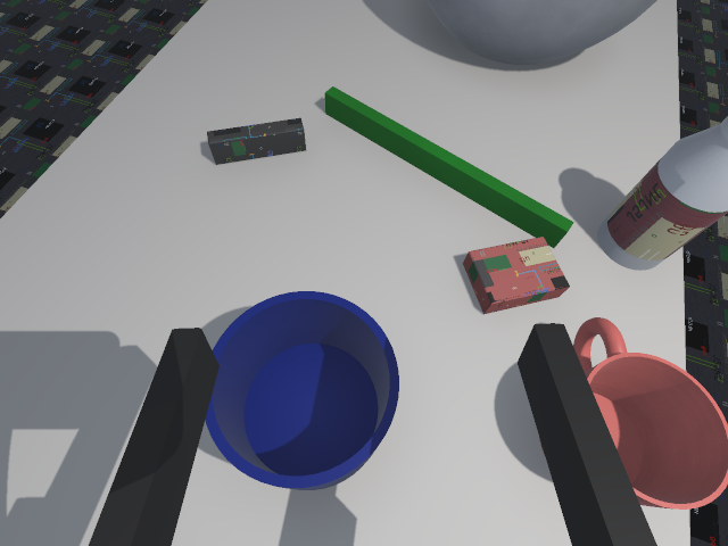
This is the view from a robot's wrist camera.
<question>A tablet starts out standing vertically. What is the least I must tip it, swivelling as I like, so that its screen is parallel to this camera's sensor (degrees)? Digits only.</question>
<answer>62</answer>
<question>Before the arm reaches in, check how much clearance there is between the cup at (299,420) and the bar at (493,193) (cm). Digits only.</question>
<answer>16.1</answer>
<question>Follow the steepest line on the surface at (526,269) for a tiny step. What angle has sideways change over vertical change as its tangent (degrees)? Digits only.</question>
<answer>90</answer>
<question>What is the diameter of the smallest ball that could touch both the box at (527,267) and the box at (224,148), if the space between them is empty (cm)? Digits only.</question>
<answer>16.4</answer>
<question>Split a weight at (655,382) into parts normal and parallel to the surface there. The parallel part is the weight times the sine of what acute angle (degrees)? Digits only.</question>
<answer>86</answer>
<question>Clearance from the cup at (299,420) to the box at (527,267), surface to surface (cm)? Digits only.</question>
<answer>8.9</answer>
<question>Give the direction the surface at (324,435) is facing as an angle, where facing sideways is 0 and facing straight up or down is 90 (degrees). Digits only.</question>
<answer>90</answer>
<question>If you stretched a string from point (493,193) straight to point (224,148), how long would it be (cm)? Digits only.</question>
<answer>21.5</answer>
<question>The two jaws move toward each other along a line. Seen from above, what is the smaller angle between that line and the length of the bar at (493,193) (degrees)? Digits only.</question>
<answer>38</answer>
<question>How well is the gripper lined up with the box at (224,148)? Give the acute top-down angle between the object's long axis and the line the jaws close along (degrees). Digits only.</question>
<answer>14</answer>
